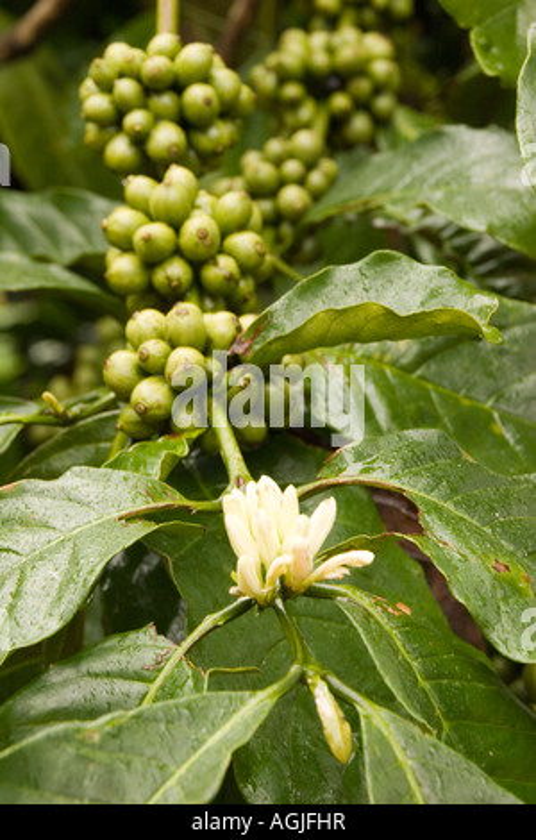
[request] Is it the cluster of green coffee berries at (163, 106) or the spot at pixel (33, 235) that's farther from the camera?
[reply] the spot at pixel (33, 235)
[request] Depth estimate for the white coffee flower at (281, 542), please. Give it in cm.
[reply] 30.0 cm
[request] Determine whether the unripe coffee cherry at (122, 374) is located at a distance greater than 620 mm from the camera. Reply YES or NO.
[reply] NO
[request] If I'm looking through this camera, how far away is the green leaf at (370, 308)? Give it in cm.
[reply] 32.5 cm
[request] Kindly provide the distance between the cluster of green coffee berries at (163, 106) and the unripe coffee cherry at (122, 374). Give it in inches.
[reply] 3.5 in
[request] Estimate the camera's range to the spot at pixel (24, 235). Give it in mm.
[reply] 471 mm
